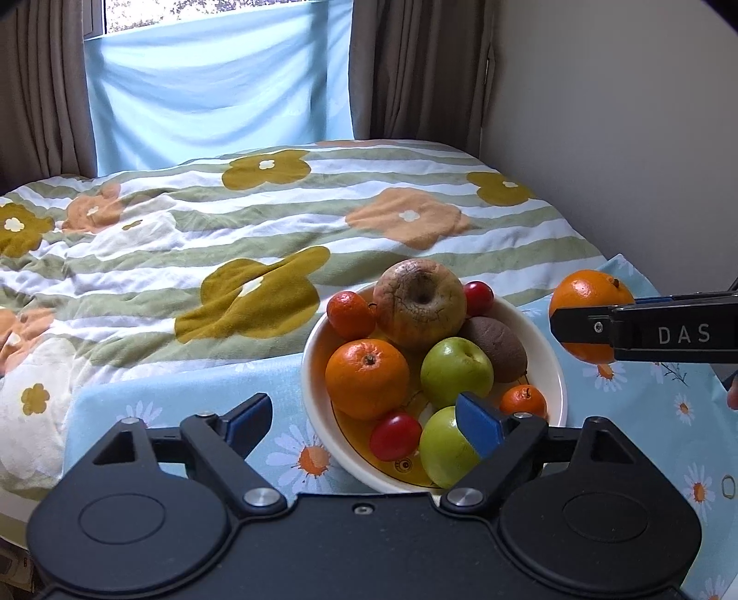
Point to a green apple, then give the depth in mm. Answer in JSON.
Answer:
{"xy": [445, 450], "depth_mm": 177}

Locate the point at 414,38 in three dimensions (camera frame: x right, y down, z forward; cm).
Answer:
(19.3, -105.6, 95.7)

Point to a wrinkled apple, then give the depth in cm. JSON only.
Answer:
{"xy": [419, 303], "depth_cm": 24.5}

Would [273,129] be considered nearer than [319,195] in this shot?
No

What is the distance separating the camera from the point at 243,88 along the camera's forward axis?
1076mm

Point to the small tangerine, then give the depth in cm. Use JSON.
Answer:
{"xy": [524, 400], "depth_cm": 21.6}

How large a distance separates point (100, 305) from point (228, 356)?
36.0 cm

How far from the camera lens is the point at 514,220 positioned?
0.78 m

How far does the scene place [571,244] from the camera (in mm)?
690

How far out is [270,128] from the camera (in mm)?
1227

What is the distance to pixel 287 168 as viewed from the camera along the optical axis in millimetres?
897

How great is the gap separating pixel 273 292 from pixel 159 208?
509 mm

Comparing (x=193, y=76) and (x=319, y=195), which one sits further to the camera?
(x=193, y=76)

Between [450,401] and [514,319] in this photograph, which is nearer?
[450,401]

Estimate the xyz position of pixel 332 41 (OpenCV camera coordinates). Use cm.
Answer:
(-12.4, -110.7, 103.1)

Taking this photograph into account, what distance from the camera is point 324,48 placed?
3.459 ft

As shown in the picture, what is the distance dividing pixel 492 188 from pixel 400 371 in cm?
88.3

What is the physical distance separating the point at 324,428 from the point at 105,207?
40.67 inches

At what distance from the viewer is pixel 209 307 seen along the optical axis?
1.823 ft

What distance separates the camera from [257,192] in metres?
0.82

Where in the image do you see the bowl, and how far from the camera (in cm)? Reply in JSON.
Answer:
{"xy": [556, 369], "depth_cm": 23.7}

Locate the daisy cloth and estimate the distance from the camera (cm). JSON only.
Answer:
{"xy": [646, 416], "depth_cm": 24.1}
